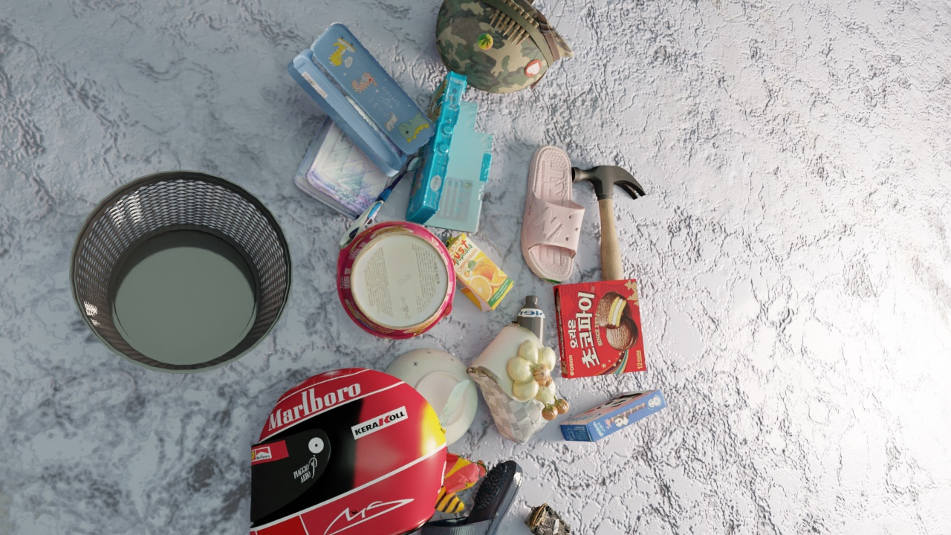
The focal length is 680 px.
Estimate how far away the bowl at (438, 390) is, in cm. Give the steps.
Edge pixels: (400, 355), (465, 432)
Actual size ~ 14.8 cm
Size in pixels = sqrt((465 - 400)**2 + (432 - 355)**2) = 101 px
Depth = focal length * actual size / size in pixels = 680 * 14.8 / 101 = 99.6 cm
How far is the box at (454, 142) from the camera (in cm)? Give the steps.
Edge pixels: (465, 75), (433, 227)
Actual size ~ 24.2 cm
Size in pixels = sqrt((465 - 433)**2 + (227 - 75)**2) = 155 px
Depth = focal length * actual size / size in pixels = 680 * 24.2 / 155 = 106.2 cm
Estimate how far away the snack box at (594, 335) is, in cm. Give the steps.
Edge pixels: (594, 281), (604, 374)
Actual size ~ 15.5 cm
Size in pixels = sqrt((604 - 594)**2 + (374 - 281)**2) = 94 px
Depth = focal length * actual size / size in pixels = 680 * 15.5 / 94 = 112.1 cm
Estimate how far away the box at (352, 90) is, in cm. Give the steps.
Edge pixels: (313, 42), (415, 153)
Actual size ~ 21.4 cm
Size in pixels = sqrt((415 - 313)**2 + (153 - 42)**2) = 151 px
Depth = focal length * actual size / size in pixels = 680 * 21.4 / 151 = 96.4 cm
